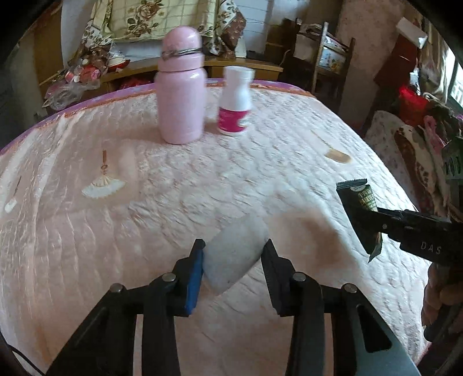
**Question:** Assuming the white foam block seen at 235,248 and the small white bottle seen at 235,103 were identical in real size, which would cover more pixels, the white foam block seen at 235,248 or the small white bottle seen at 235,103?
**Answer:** the white foam block

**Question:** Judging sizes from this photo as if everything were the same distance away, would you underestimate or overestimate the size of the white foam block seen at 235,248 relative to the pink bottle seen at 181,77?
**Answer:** overestimate

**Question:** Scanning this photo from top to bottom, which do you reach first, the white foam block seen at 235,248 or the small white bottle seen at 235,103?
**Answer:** the small white bottle

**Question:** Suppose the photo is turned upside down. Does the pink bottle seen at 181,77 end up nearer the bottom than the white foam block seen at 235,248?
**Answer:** yes

